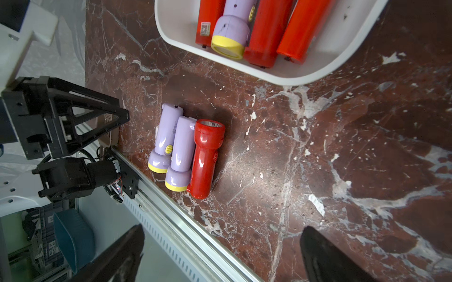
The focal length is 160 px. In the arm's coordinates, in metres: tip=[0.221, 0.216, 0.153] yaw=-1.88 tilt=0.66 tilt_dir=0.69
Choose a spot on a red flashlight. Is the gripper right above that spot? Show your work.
Red flashlight: pixel (209, 129)
Spot straight below the gripper: (280, 170)
Error right in the picture ≈ -0.087 m
Error up in the picture ≈ 0.050 m
Picture right, in the arm's axes = (cos(yaw), sin(yaw)) = (cos(-1.88), sin(-1.88)) = (-0.304, -0.953)
Picture up, in the arm's axes = (-sin(yaw), cos(yaw)) = (0.953, -0.304)
Move = error right × picture right + error up × picture up = -0.087 × (-0.304, -0.953) + 0.050 × (0.953, -0.304) = (0.074, 0.068) m
New position = tip + move = (0.221, 0.216) + (0.074, 0.068) = (0.295, 0.284) m
Length of the move = √(0.074² + 0.068²) = 0.100 m
Lined up (within 0.02 m)? 0.100 ≥ 0.02, so no
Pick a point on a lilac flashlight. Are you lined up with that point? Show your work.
Lilac flashlight: pixel (159, 162)
Spot straight below the gripper: (280, 170)
Error right in the picture ≈ -0.204 m
Error up in the picture ≈ -0.012 m (measured parallel to the ground, though from here the point appears above the landing spot)
Picture right, in the arm's axes = (cos(yaw), sin(yaw)) = (cos(-1.88), sin(-1.88)) = (-0.304, -0.953)
Picture up, in the arm's axes = (-sin(yaw), cos(yaw)) = (0.953, -0.304)
Move = error right × picture right + error up × picture up = -0.204 × (-0.304, -0.953) + (-0.012) × (0.953, -0.304) = (0.051, 0.198) m
New position = tip + move = (0.221, 0.216) + (0.051, 0.198) = (0.272, 0.414) m
Length of the move = √(0.051² + 0.198²) = 0.204 m
Lined up (within 0.02 m)? 0.204 ≥ 0.02, so no
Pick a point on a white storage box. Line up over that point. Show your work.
White storage box: pixel (353, 16)
Spot straight below the gripper: (280, 170)
Error right in the picture ≈ 0.064 m
Error up in the picture ≈ 0.160 m
Picture right, in the arm's axes = (cos(yaw), sin(yaw)) = (cos(-1.88), sin(-1.88)) = (-0.304, -0.953)
Picture up, in the arm's axes = (-sin(yaw), cos(yaw)) = (0.953, -0.304)
Move = error right × picture right + error up × picture up = 0.064 × (-0.304, -0.953) + 0.160 × (0.953, -0.304) = (0.133, -0.110) m
New position = tip + move = (0.221, 0.216) + (0.133, -0.110) = (0.354, 0.106) m
Length of the move = √(0.133² + (-0.110)²) = 0.173 m
Lined up before the move (within 0.02 m)? 0.173 ≥ 0.02, so no
